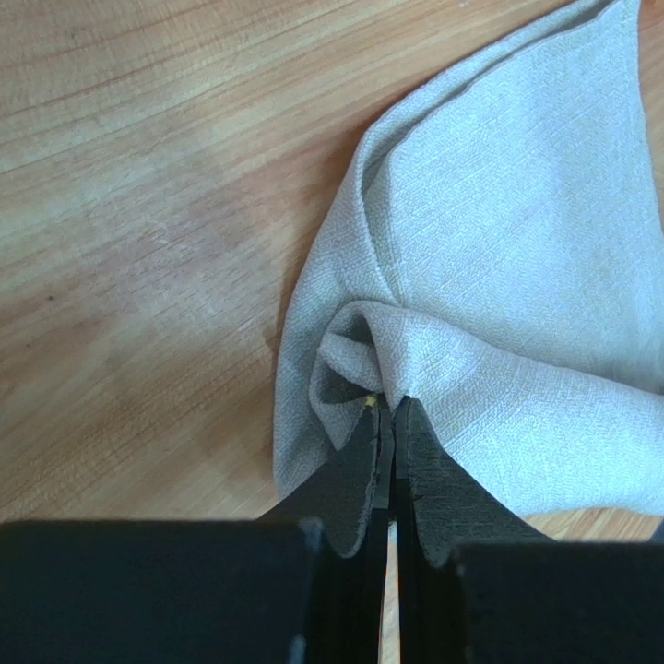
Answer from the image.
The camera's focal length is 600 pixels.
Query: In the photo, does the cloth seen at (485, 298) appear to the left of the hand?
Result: No
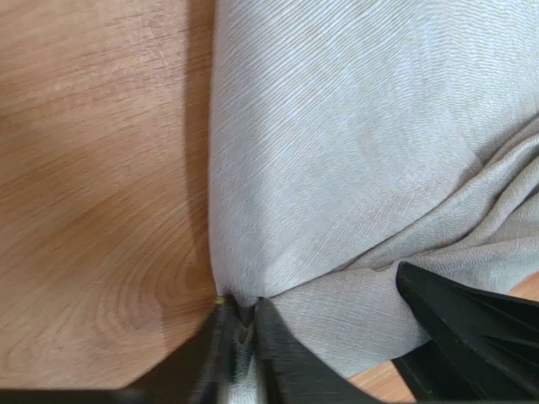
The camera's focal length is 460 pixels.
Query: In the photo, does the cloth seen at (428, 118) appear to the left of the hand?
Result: No
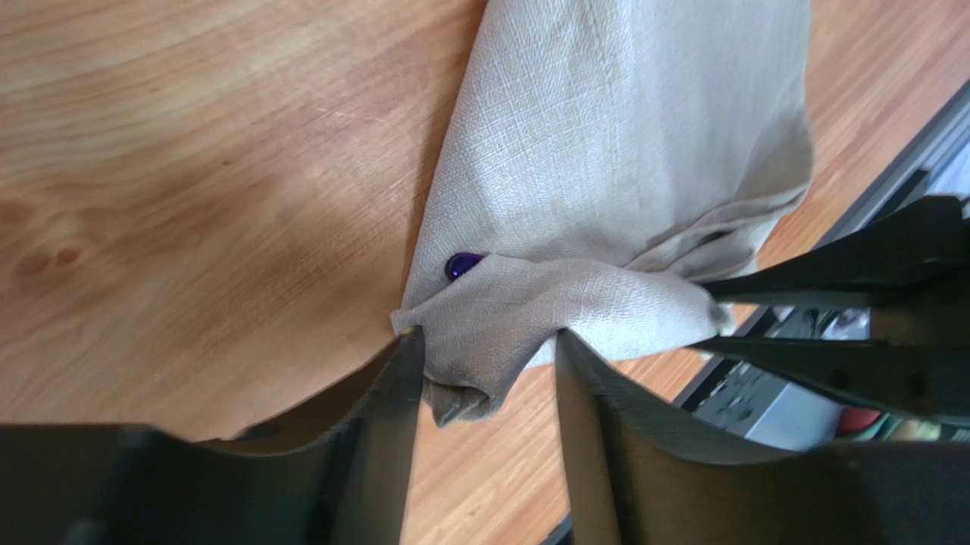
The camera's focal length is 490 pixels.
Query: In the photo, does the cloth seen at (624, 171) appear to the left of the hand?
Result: No
